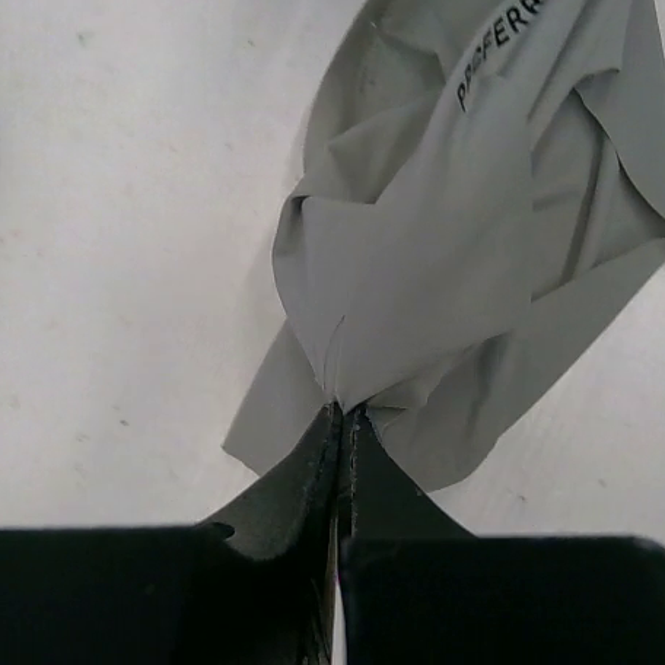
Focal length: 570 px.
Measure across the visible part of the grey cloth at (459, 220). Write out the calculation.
True span: about 14.3 cm
Endpoints: (301, 181), (657, 269)
Apparent span = sqrt((657 - 301)^2 + (269 - 181)^2) = 367 px
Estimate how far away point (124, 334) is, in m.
0.227
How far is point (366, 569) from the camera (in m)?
0.032
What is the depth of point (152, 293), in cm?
22.8
